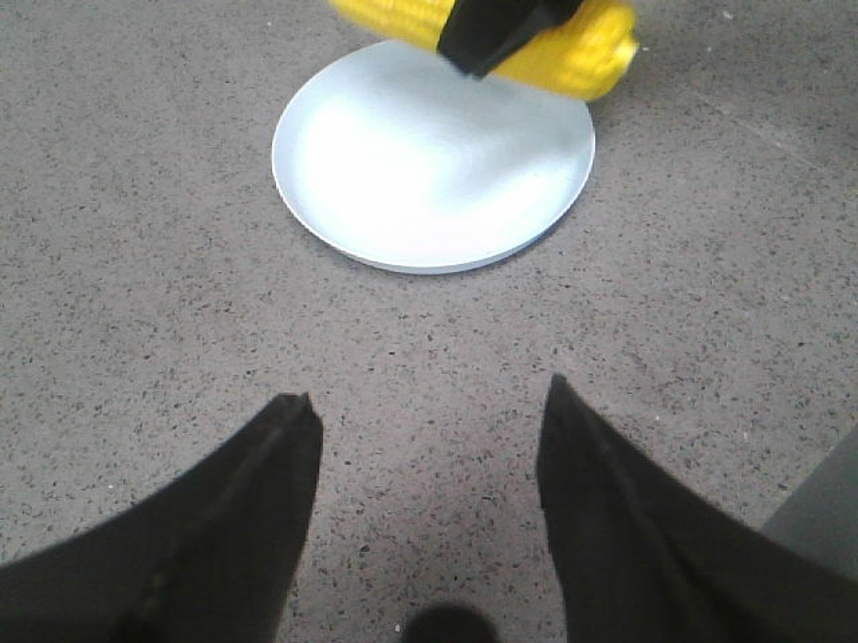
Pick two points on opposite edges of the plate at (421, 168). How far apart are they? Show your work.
True size ≈ 17.5 cm
Edges: (280, 119), (565, 212)
Size in pixels = √((565 − 280)² + (212 − 119)²) = 300 px
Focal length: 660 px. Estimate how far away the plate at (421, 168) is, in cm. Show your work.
Depth = focal length × true size / size in pixels = 660 × 17.5 / 300 = 38.5 cm
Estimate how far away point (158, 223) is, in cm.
37.9
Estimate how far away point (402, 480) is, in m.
0.289
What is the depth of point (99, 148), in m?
0.416
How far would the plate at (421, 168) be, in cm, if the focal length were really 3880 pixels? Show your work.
Depth = focal length × true size / size in pixels = 3880 × 17.5 / 300 = 226.3 cm
